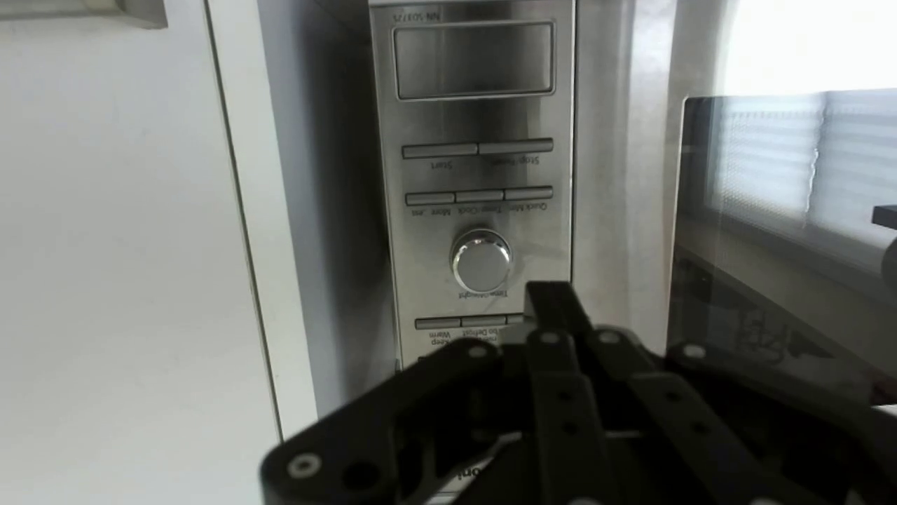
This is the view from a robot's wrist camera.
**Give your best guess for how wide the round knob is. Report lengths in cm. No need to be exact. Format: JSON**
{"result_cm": 3}

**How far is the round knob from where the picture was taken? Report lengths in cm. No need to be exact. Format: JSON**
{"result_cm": 24}

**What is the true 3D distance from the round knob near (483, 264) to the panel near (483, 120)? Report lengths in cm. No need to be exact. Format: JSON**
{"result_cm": 6}

